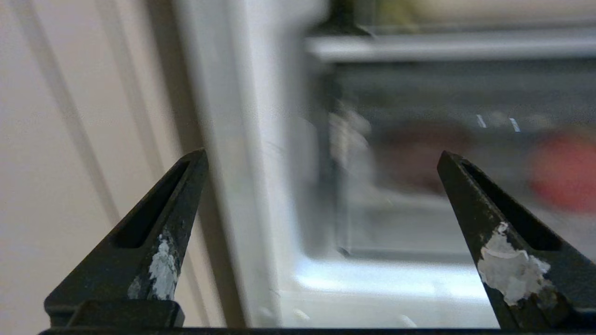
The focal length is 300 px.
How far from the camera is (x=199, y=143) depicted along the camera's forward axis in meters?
0.215

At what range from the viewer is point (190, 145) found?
21.1 cm

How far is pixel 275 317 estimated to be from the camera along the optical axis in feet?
0.893

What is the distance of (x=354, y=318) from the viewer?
0.865 ft

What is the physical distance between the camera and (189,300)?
0.274 metres

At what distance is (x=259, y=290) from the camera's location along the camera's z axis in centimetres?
26.4

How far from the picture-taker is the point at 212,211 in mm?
240

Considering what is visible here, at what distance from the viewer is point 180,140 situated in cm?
20.6
